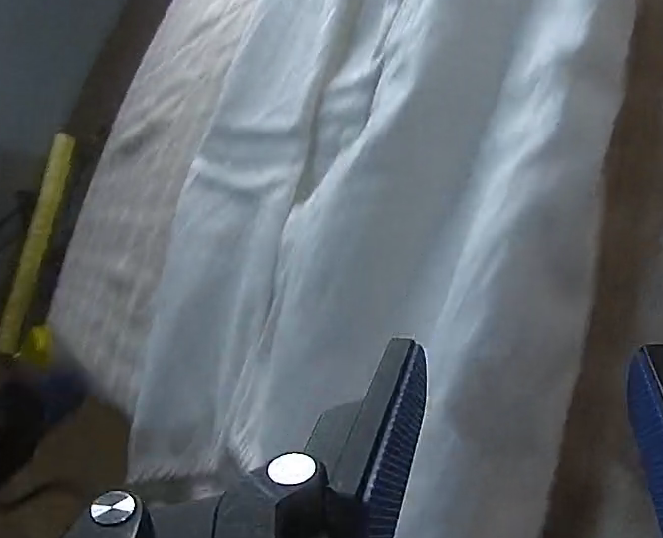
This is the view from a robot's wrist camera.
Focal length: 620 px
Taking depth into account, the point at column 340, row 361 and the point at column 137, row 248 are 29 cm apart.
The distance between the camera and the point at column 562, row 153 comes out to 14 cm.
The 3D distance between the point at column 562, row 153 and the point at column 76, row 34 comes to 274 cm.
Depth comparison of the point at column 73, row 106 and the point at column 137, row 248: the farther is the point at column 73, row 106.
